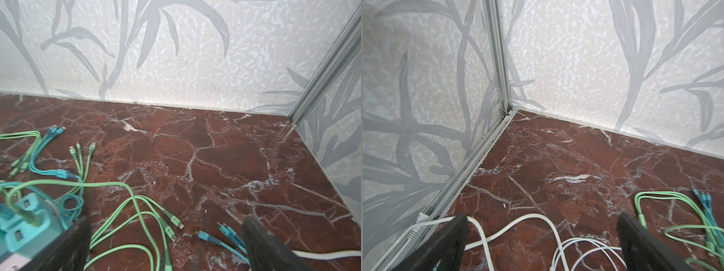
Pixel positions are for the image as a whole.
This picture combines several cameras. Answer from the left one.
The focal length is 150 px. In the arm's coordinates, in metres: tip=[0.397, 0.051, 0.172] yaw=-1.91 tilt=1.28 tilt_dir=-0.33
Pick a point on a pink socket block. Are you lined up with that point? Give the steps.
Pink socket block: pixel (11, 261)
Going straight down, the gripper lands at: (165, 270)
Gap right in the picture ~ -0.191 m
Gap up in the picture ~ 0.006 m
Picture right, in the arm's axes = (cos(yaw), sin(yaw)) = (cos(-1.91), sin(-1.91)) = (-0.333, -0.943)
Picture up, in the arm's axes = (-sin(yaw), cos(yaw)) = (0.943, -0.333)
Move = gap right * picture right + gap up * picture up = -0.191 * (-0.333, -0.943) + 0.006 * (0.943, -0.333) = (0.069, 0.178) m
Target = tip + move = (0.397, 0.051) + (0.069, 0.178) = (0.466, 0.229) m
Length of the move = sqrt(0.069**2 + 0.178**2) = 0.191 m
Lined up (within 0.02 m)? 0.191 >= 0.02, so no
